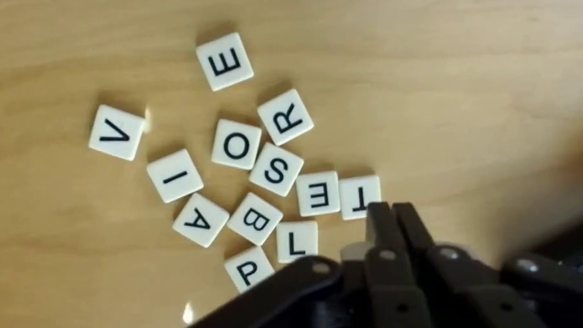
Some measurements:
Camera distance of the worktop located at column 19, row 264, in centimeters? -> 21.2 centimeters
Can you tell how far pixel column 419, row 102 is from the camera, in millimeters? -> 210 millimeters
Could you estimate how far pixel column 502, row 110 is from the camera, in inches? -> 8.4 inches
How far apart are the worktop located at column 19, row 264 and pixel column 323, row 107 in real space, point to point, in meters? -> 0.150 meters
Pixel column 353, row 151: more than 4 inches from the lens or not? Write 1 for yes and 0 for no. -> 1
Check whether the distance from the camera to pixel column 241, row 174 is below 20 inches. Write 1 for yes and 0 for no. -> 1
